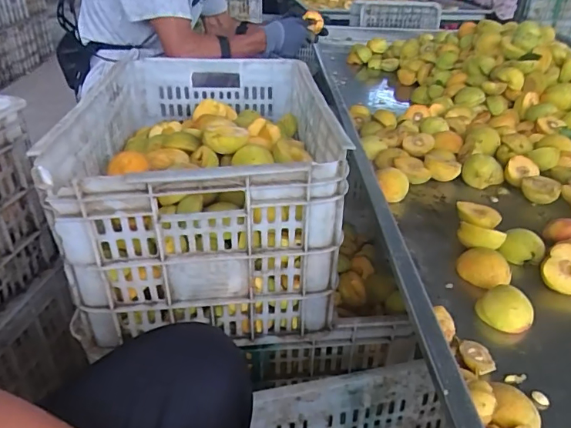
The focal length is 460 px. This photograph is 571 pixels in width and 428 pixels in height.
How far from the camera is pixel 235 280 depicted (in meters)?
0.605

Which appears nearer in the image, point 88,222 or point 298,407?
point 88,222

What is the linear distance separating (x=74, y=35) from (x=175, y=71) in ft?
1.338

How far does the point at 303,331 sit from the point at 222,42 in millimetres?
781

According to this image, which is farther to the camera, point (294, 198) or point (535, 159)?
point (535, 159)

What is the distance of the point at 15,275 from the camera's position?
29.09 inches

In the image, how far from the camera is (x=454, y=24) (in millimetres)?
2575

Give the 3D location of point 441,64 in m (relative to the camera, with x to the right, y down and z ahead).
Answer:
(0.458, -0.439, 1.321)

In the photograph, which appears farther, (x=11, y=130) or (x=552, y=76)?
(x=552, y=76)

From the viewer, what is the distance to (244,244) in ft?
1.981

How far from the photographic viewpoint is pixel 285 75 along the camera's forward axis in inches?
38.64

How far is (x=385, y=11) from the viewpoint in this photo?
2.252 metres

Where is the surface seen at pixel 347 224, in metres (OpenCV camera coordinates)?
(0.144, 0.024, 1.054)

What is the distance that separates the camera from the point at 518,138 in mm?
861

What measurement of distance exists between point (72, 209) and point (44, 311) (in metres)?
0.402

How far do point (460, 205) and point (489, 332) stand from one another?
9.38 inches

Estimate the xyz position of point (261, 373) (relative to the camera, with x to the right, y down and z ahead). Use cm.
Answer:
(-3.8, 26.0, 75.4)

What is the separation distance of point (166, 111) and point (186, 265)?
530mm

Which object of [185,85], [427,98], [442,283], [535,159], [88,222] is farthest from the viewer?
[427,98]

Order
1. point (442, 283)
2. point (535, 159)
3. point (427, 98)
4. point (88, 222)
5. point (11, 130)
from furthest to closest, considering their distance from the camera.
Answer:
point (427, 98) → point (535, 159) → point (11, 130) → point (442, 283) → point (88, 222)

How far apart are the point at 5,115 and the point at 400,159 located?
62.3 centimetres

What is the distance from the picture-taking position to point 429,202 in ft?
2.529

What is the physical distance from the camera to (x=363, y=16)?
7.335 ft
